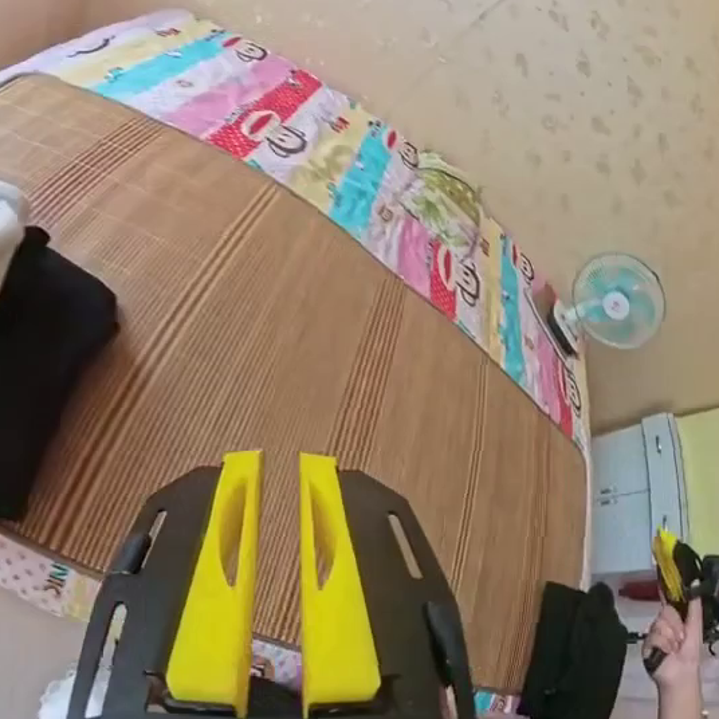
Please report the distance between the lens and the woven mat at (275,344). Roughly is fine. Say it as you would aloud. six hundred fifty-eight millimetres
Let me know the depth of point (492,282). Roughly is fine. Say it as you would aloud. one thousand three hundred sixty-six millimetres
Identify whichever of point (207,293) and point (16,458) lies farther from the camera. point (207,293)
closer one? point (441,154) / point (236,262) point (236,262)
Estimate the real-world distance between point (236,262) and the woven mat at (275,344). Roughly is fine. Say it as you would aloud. one hundred seventy-seven millimetres
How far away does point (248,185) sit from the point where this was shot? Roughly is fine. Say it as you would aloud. seven hundred ninety-seven millimetres
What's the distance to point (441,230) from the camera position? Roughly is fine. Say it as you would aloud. one thousand two hundred fifty-seven millimetres
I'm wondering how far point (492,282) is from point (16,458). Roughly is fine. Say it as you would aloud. one thousand four hundred twenty-three millimetres
